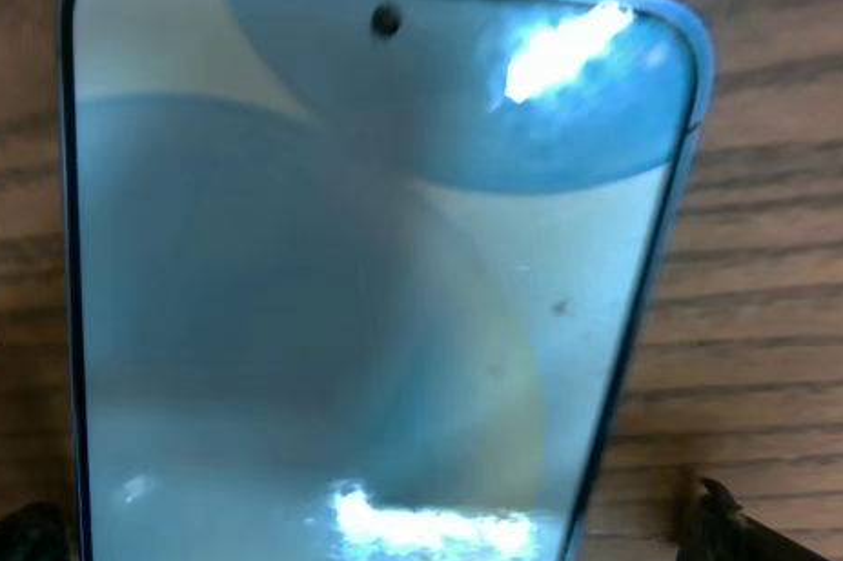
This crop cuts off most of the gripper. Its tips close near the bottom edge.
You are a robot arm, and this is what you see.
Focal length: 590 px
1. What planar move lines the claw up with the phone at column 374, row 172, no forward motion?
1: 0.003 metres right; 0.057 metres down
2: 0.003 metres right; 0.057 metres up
2
